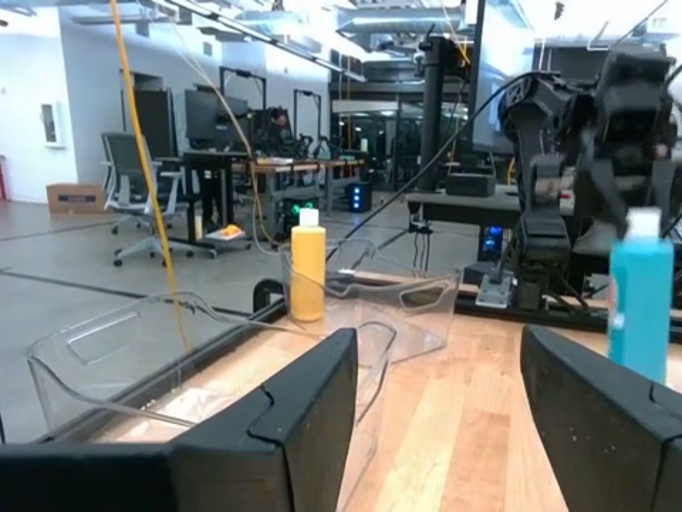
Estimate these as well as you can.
1. find the forward offset of the light blue bottle @ x=642, y=253 from the fingertips along the gripper's pointing direction
Give it in centimetres. Leave out the unit.
26.2
2. Which way is the light blue bottle @ x=642, y=253 from the gripper, left or right?
right
